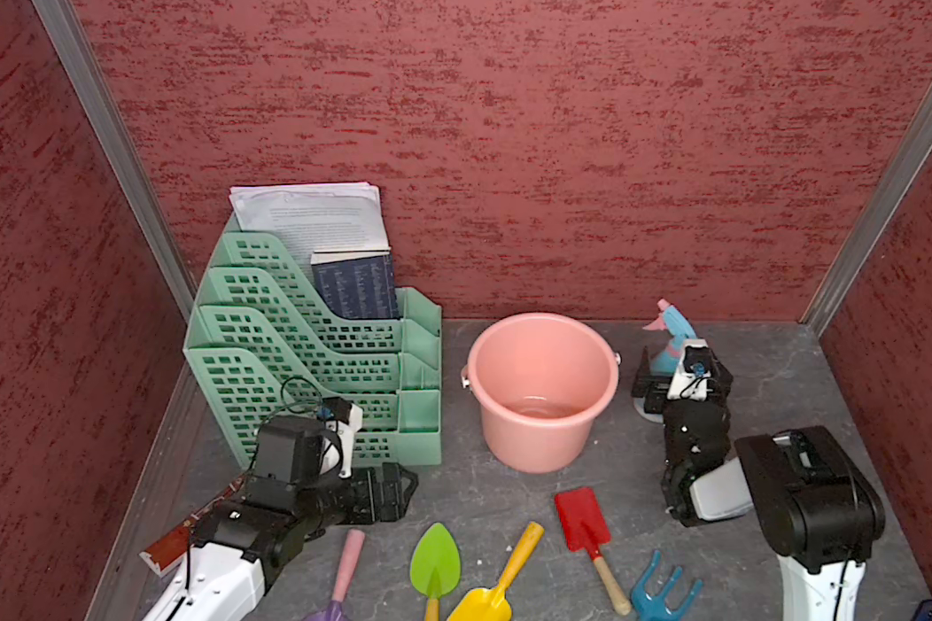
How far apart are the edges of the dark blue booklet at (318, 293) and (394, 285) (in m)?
0.13
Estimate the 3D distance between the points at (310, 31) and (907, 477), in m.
1.10
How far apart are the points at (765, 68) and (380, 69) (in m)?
0.53
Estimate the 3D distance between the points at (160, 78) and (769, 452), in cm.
93.0
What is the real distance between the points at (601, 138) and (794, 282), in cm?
49.8
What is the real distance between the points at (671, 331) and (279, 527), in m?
0.66
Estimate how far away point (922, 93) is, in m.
0.92
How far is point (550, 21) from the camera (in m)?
0.84
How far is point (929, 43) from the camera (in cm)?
86.9
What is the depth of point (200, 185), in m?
1.04
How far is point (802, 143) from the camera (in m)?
0.98
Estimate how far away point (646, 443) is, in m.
1.07
